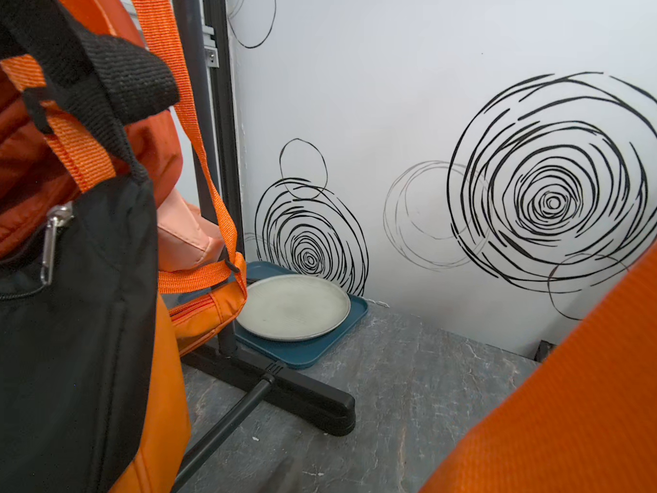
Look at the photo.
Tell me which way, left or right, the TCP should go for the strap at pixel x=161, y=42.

left

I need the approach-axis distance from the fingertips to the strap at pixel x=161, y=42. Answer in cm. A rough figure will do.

20cm

